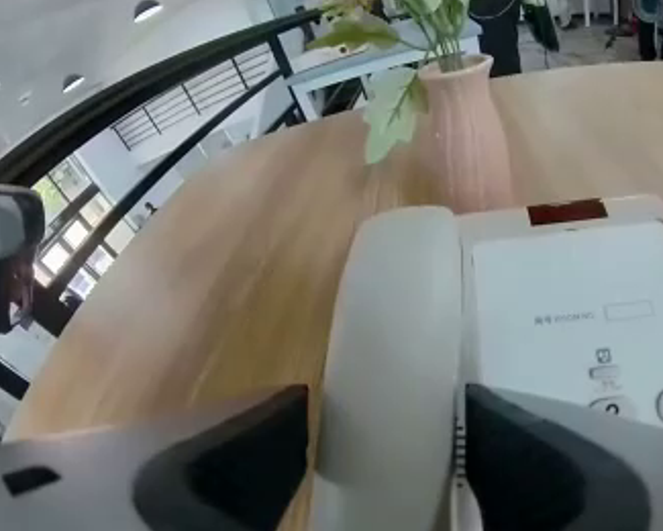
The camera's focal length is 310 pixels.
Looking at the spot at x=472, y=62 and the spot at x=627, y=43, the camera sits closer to the spot at x=472, y=62.
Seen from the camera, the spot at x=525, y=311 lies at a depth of 11 cm.
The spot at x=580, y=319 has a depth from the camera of 10 cm.
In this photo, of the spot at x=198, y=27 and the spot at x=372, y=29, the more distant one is the spot at x=198, y=27.
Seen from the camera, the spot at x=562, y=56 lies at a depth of 220 cm.
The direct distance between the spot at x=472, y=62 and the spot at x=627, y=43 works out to 420 cm.
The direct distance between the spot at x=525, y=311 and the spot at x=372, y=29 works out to 20 cm.
